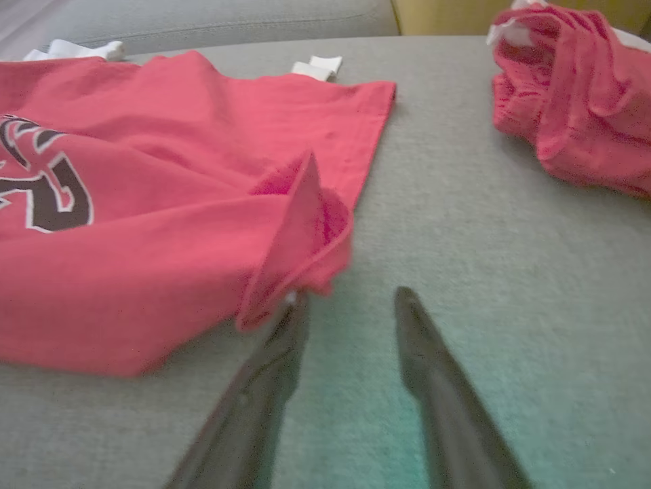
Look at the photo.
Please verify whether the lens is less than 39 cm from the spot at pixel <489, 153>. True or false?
True

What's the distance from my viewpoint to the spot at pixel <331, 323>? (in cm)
14.3 cm or so.

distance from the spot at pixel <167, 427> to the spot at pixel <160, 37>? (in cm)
Around 54.4 cm, point to point.

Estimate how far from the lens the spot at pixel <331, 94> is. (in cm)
It's about 23.2 cm away.

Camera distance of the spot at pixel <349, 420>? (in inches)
Roughly 4.8 in.

